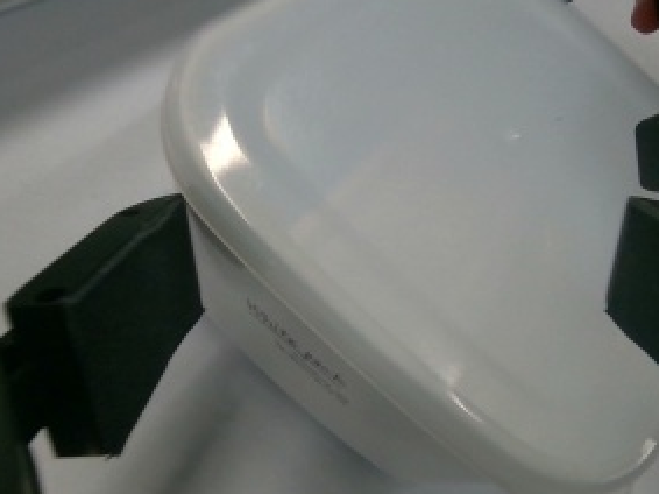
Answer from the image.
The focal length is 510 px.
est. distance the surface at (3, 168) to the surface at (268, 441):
0.110 m
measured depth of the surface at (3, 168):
0.154 m
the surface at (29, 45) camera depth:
0.179 m
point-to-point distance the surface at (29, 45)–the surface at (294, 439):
0.158 m
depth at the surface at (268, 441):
0.131 m
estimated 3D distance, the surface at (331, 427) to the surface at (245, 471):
0.023 m
